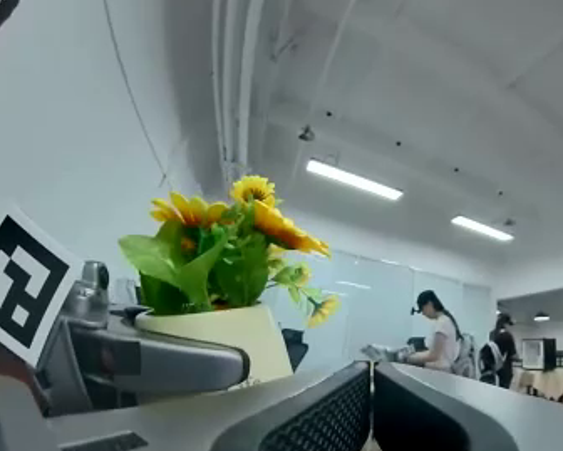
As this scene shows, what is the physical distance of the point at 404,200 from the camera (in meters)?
4.065

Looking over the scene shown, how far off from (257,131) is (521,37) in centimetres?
298.5

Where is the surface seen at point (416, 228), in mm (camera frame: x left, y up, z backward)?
(-2310, -49, -3964)

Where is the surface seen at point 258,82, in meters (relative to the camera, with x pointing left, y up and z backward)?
(0.288, 1.371, -2.407)

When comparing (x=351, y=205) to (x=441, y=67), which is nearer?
(x=441, y=67)

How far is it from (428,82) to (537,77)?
3.857 feet

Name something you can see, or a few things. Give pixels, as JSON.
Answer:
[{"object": "flowers", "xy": [228, 247]}]

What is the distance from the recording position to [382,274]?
3701 millimetres

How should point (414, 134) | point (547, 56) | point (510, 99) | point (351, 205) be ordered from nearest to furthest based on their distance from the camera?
point (547, 56)
point (510, 99)
point (414, 134)
point (351, 205)

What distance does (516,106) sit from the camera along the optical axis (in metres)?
1.821

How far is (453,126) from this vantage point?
2492 mm

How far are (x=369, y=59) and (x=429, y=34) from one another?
2.163 feet

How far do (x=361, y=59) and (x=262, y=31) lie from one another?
3.480 ft

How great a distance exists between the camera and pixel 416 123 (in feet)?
8.858

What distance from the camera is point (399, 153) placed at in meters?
3.167

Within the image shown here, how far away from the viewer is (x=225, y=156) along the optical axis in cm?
285.2

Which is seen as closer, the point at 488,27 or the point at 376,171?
the point at 488,27

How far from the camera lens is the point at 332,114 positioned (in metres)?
3.099
